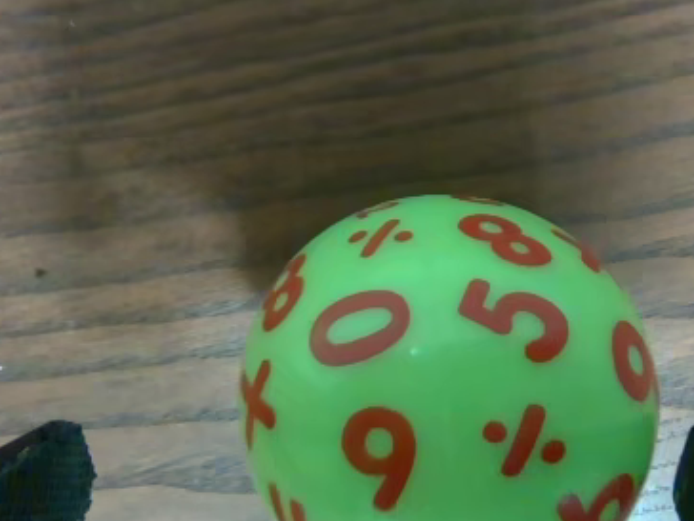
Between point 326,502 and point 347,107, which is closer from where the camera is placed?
point 326,502

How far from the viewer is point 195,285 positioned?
137 millimetres

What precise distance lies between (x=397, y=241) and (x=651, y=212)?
0.245ft

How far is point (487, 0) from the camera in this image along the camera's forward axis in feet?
0.403

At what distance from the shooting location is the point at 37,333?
140mm

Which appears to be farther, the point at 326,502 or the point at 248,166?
the point at 248,166

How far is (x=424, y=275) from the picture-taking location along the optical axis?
3.09 inches

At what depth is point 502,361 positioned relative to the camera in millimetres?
73

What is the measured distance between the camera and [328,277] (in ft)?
0.278

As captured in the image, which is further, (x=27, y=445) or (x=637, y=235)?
(x=637, y=235)

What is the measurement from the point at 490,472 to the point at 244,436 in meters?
0.037

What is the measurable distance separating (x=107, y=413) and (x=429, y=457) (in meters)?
0.096

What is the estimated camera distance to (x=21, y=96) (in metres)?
0.130

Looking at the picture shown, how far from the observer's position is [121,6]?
0.126 meters

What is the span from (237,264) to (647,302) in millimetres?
90

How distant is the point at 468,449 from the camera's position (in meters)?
0.072

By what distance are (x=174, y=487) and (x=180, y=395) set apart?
2.3 cm

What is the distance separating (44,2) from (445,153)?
88mm

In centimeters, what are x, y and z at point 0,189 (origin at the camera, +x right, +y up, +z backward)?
(-7.4, 1.5, -13.4)

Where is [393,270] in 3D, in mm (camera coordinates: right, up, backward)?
(6, -1, -80)

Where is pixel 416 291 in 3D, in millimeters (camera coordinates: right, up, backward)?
(9, -4, -78)
